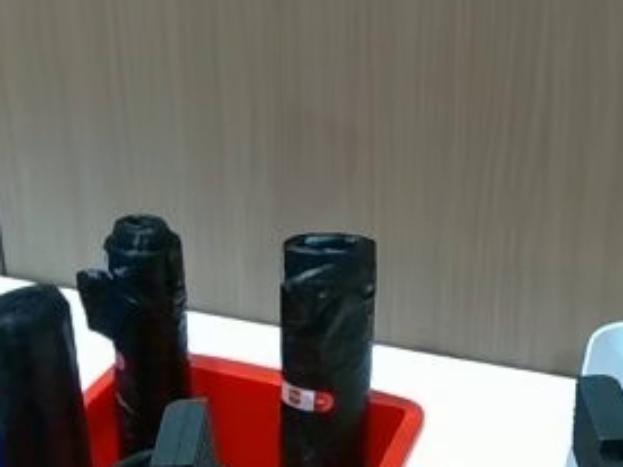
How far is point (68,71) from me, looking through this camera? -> 674 mm
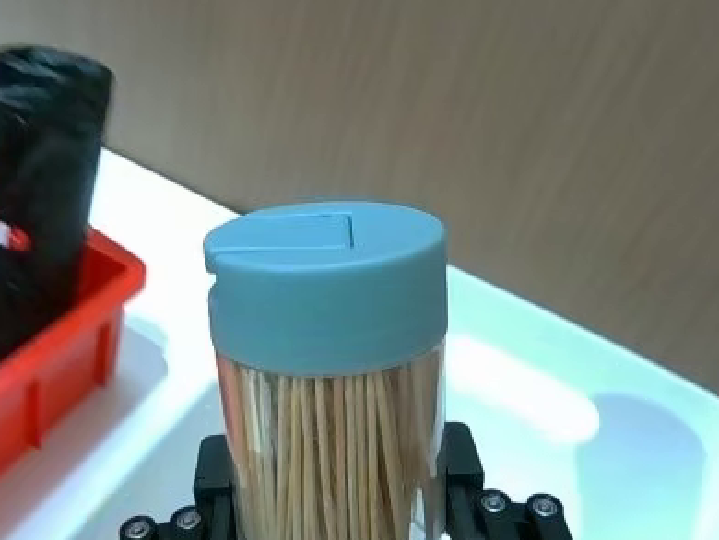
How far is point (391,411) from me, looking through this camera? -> 128 mm
